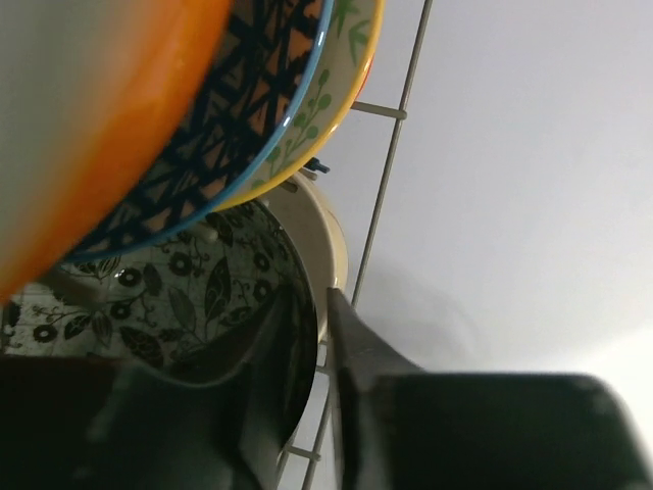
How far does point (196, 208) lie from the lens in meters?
0.087

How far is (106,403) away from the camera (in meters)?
0.032

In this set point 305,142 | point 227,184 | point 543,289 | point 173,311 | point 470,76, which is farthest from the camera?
point 543,289

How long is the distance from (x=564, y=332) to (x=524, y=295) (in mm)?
85

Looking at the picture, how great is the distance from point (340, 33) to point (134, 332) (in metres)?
0.148

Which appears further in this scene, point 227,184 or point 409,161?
point 409,161

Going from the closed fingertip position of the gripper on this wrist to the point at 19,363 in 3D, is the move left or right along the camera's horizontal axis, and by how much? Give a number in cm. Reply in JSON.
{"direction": "left", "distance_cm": 2.1}

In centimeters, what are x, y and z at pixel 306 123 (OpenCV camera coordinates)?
(-0.5, -3.3, 10.6)

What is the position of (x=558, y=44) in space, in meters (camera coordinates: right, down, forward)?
(0.289, -0.251, 0.488)

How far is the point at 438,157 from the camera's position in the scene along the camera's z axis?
549mm

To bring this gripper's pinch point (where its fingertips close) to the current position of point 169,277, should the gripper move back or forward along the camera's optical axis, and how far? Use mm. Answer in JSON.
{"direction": "forward", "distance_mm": 29}

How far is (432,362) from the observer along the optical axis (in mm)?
640

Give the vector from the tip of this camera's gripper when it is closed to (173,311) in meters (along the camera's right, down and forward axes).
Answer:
(-0.061, 0.011, 0.028)

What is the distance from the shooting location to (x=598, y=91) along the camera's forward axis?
496 millimetres

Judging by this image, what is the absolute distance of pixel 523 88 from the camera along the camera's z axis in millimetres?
509

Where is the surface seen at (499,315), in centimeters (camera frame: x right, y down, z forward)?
(26.3, 10.3, 60.0)

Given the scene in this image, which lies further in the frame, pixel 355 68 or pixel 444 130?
pixel 444 130

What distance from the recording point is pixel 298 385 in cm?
12.3

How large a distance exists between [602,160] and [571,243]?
115 mm

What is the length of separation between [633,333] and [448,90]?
1.448ft

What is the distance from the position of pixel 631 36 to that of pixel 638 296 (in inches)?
13.47

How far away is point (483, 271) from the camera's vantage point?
0.584 m

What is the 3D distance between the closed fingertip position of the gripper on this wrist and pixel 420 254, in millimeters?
466

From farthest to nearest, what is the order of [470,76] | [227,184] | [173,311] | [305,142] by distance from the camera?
[470,76] → [173,311] → [305,142] → [227,184]

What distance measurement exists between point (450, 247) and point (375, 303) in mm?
142

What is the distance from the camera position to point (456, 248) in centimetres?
58.1
